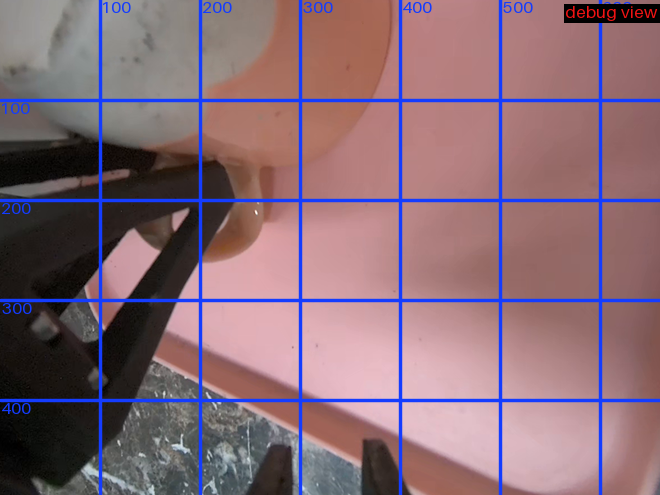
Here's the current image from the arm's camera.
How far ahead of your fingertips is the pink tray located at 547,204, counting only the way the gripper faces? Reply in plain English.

0.046 metres.

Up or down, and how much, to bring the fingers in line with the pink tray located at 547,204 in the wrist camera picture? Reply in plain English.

Around 0.047 metres up, I think.

